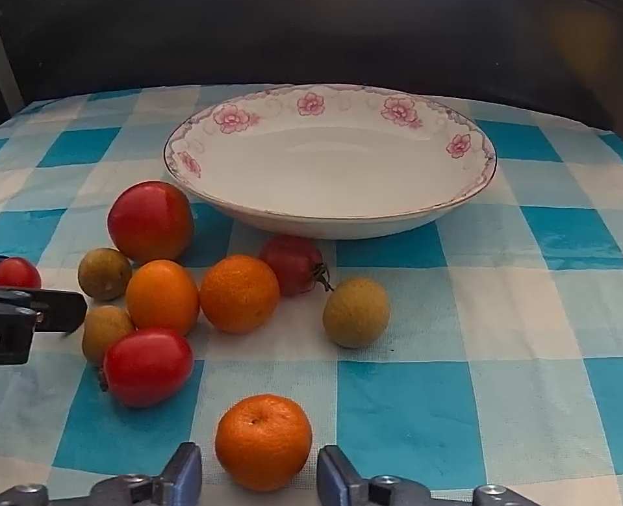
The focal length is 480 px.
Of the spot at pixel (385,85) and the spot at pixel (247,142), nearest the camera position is the spot at pixel (247,142).
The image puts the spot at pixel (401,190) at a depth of 27 cm.
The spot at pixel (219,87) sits 40 cm from the camera.
